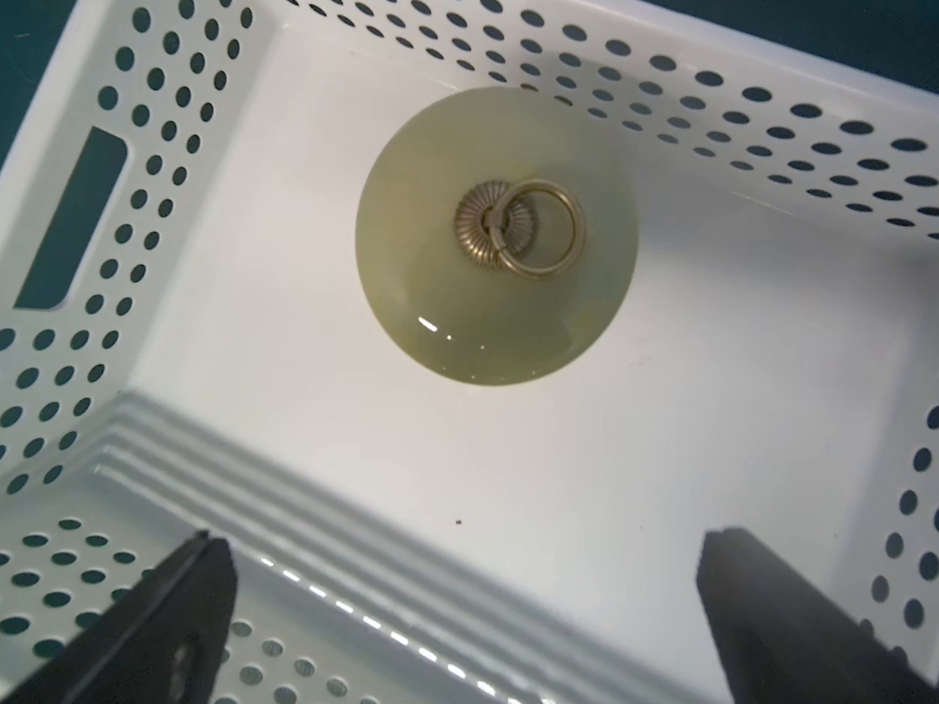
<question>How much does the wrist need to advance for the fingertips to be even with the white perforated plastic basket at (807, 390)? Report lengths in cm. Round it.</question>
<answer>11 centimeters</answer>
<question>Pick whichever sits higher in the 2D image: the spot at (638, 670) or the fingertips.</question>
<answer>the fingertips</answer>
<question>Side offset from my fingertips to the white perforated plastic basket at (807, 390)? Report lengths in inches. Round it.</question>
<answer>right: 6 inches</answer>
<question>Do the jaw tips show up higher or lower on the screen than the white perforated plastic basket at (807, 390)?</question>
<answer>lower</answer>
